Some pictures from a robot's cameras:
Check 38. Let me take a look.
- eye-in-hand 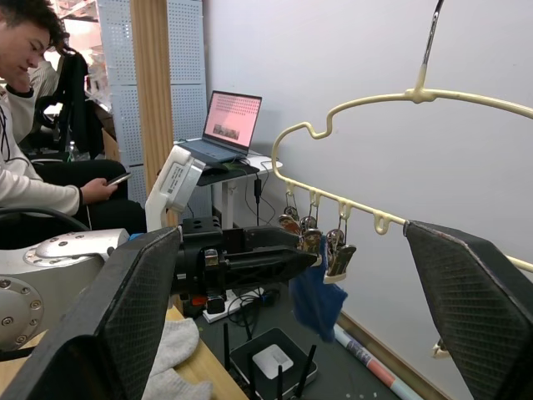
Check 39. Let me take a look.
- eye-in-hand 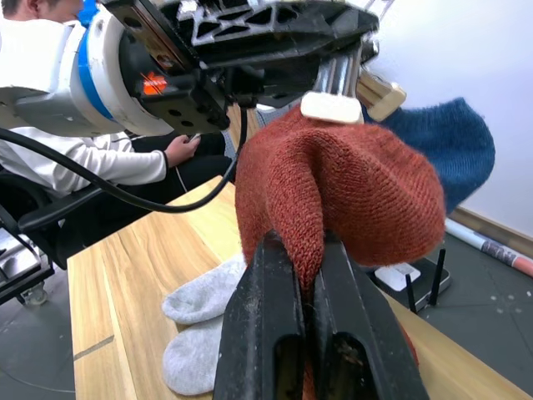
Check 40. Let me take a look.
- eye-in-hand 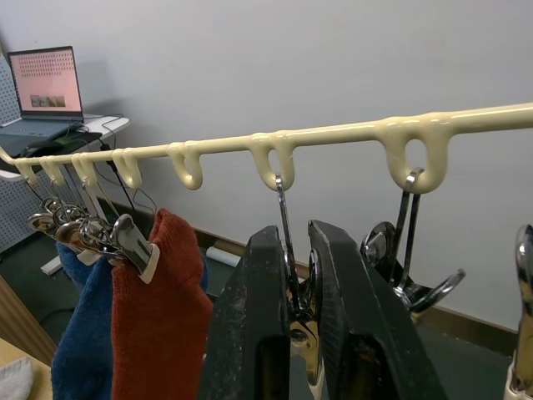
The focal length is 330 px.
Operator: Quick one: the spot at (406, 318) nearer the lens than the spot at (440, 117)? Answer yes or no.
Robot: Yes
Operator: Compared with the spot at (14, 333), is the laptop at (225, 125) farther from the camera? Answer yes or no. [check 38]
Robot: Yes
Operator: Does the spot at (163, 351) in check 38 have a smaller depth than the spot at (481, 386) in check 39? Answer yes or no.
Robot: No
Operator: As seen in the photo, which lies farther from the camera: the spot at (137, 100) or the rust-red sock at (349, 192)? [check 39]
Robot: spot at (137, 100)
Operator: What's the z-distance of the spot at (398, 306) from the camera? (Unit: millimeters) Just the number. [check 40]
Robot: 67
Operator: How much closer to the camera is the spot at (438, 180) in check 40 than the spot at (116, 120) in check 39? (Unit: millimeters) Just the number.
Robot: 87
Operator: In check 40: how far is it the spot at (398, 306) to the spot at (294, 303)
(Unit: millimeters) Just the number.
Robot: 33
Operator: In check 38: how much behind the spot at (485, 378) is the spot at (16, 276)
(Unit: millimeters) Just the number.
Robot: 128
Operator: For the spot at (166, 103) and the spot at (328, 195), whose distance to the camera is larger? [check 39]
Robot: spot at (166, 103)
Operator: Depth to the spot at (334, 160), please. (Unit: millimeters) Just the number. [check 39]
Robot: 90
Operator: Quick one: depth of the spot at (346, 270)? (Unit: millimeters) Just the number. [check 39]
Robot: 69
